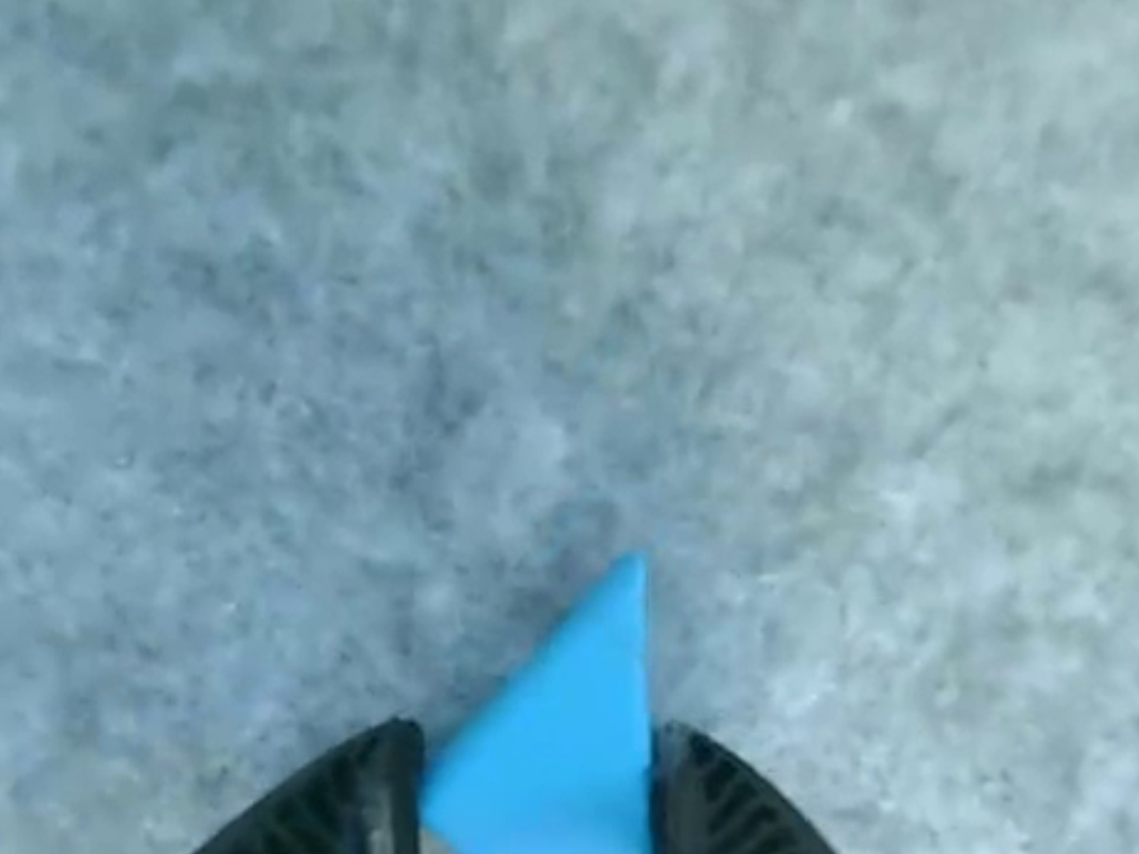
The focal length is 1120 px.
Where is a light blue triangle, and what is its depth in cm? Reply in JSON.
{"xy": [570, 706], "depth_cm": 12.2}
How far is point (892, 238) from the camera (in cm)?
12.4
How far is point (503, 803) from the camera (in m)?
0.12
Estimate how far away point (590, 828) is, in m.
0.12
